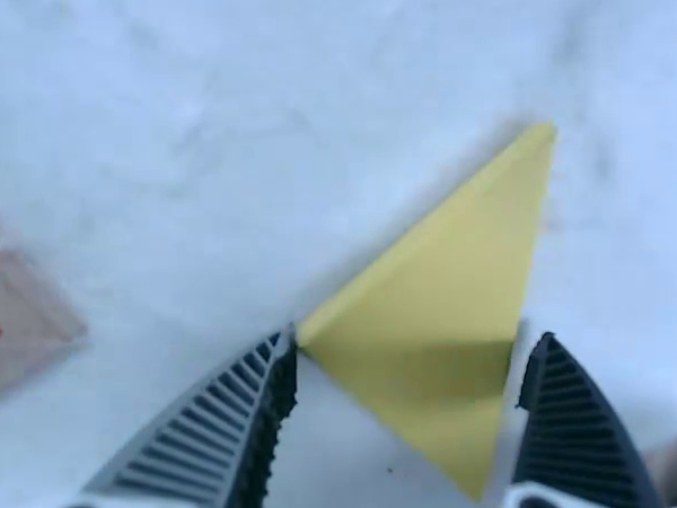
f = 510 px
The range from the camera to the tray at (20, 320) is 115 millimeters.
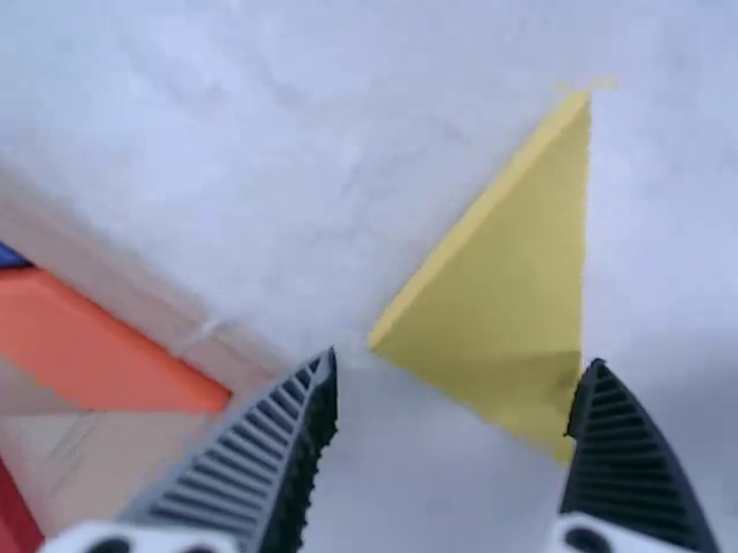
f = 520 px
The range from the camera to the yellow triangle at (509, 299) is 117 millimeters.
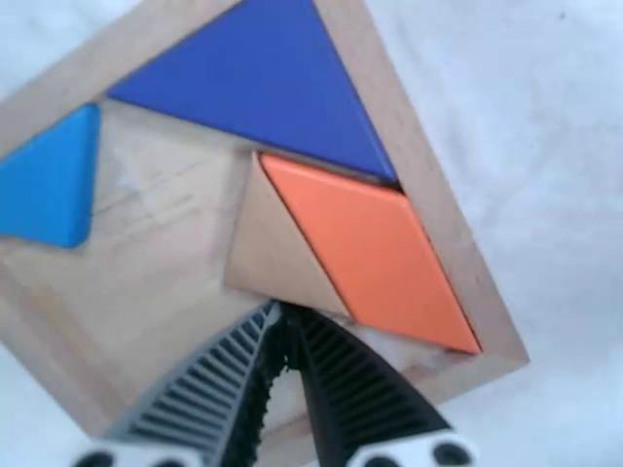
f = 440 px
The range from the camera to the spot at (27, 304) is 119 millimeters.
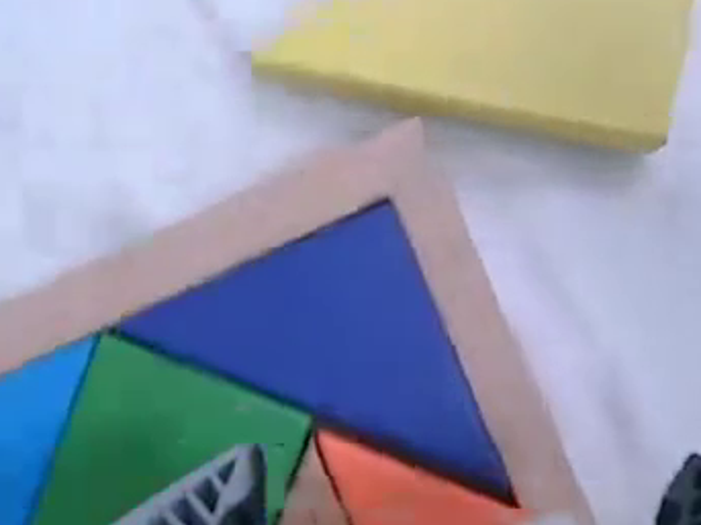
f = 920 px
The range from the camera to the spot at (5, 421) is 145 millimeters.
